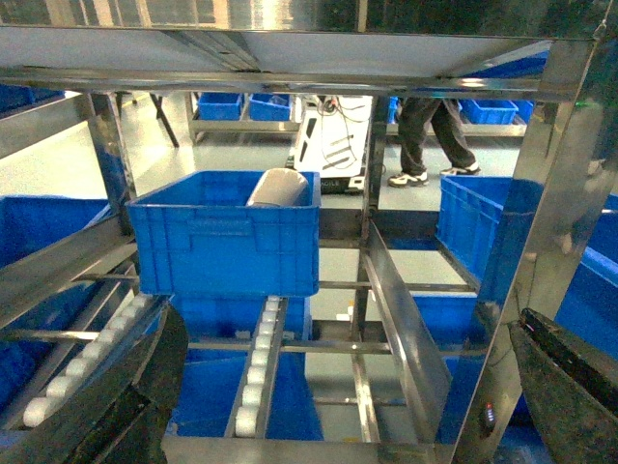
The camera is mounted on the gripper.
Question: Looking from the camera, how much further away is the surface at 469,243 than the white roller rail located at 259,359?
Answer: 290 mm.

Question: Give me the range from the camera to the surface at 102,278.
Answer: 854 mm.

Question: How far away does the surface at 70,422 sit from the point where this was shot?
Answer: 69 mm.

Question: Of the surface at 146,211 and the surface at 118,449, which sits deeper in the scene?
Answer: The surface at 146,211.

